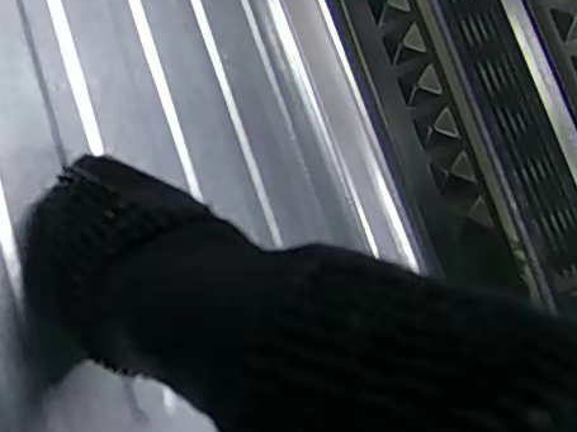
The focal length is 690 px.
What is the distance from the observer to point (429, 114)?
1.058ft

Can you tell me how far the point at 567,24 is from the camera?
31.3 cm

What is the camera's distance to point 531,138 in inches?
12.37

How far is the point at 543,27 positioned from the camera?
31.7 centimetres

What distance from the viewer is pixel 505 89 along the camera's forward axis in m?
0.318

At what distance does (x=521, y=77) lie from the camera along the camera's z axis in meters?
0.316
